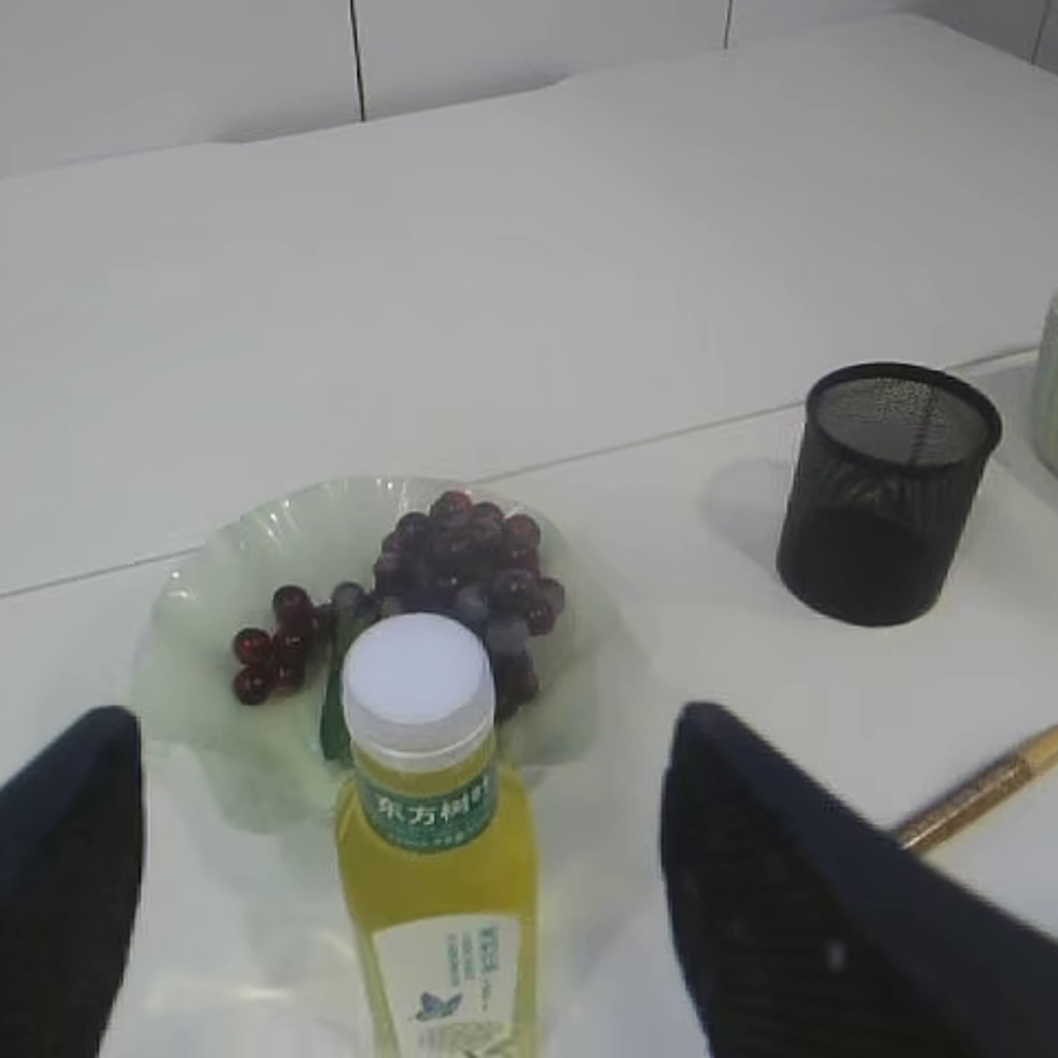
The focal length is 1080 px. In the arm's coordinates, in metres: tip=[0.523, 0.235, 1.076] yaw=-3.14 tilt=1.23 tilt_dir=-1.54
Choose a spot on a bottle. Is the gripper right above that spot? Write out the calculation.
Bottle: pixel (437, 884)
Spot straight below the gripper: below the picture
Error right in the picture ≈ 0.000 m
Error up in the picture ≈ 0.092 m
Picture right, in the arm's axes = (cos(yaw), sin(yaw)) = (cos(-3.14), sin(-3.14)) = (-1.000, -0.002)
Picture up, in the arm's axes = (-sin(yaw), cos(yaw)) = (0.002, -1.000)
Move = error right × picture right + error up × picture up = 0.000 × (-1.000, -0.002) + 0.092 × (0.002, -1.000) = (0.000, -0.092) m
New position = tip + move = (0.523, 0.235) + (0.000, -0.092) = (0.523, 0.143) m
Length of the move = √(0.000² + (-0.092)²) = 0.092 m
Lined up (within 0.02 m)? 0.092 ≥ 0.02, so no
